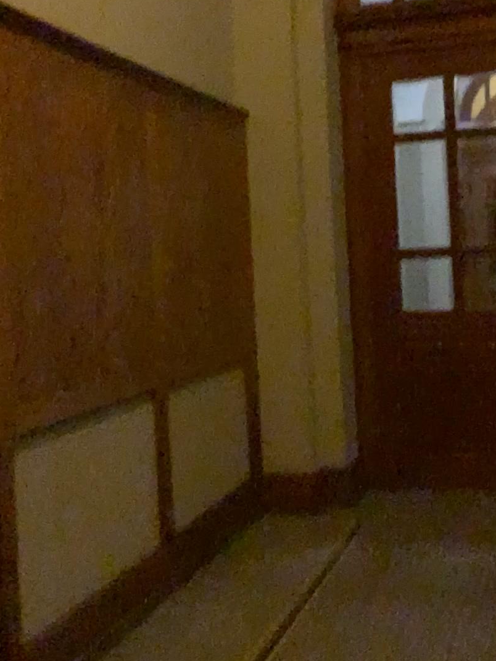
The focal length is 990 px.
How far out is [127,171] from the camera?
13.3 ft

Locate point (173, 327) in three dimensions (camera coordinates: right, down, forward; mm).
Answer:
(-333, -14, 4495)

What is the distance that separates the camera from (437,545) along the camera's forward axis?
483 cm

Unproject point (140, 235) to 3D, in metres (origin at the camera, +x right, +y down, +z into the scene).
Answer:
(-0.45, -0.40, 4.16)

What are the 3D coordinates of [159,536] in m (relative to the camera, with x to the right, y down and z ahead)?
(-0.38, 0.88, 4.37)

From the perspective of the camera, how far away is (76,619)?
365 centimetres

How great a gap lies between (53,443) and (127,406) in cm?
59

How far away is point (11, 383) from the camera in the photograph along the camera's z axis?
3.21 m

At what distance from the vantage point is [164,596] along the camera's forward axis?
4306mm

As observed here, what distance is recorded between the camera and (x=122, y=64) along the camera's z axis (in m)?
4.02

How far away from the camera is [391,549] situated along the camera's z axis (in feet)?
15.8

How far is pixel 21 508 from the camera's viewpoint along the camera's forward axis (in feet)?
10.8

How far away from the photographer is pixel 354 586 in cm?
429
